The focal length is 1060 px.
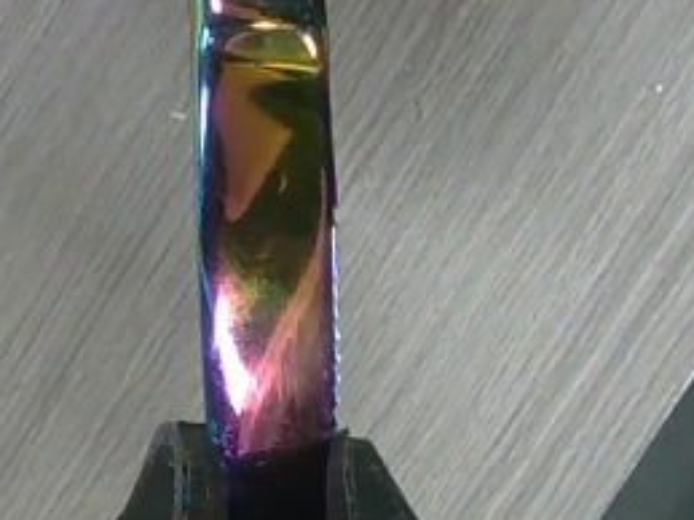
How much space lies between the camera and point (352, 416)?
0.319 m

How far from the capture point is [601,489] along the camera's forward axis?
32.3 cm

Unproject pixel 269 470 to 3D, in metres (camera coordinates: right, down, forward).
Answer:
(-0.010, 0.027, 0.132)

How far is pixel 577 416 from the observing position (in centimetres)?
32.3

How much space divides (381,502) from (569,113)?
0.232 metres

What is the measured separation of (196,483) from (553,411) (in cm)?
22.1

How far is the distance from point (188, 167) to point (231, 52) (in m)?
0.179

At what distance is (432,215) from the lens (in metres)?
0.319

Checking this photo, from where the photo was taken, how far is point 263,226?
0.448 feet

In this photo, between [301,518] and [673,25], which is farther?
[673,25]

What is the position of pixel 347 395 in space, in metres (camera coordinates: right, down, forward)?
(0.000, 0.041, 0.318)

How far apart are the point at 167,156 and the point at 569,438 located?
5.85 inches

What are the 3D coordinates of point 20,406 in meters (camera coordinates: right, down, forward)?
(-0.099, 0.044, 0.313)

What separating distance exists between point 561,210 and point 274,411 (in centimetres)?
20.5

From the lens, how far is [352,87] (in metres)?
0.317

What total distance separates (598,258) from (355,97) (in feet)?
0.289

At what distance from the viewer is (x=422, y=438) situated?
0.320 m

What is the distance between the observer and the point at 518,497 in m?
0.322

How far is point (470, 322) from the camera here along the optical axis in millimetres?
320
